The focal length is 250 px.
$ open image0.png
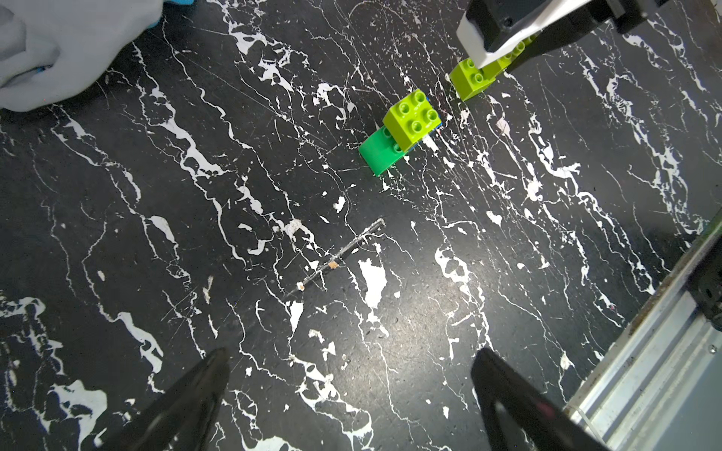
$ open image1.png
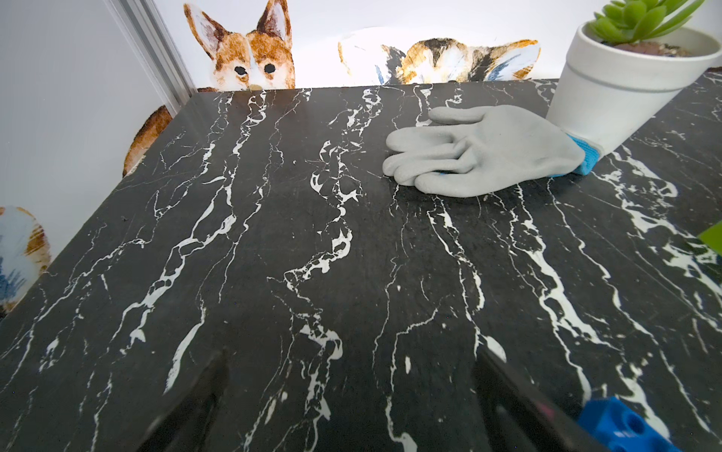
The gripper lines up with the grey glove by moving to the right.
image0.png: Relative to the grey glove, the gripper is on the right.
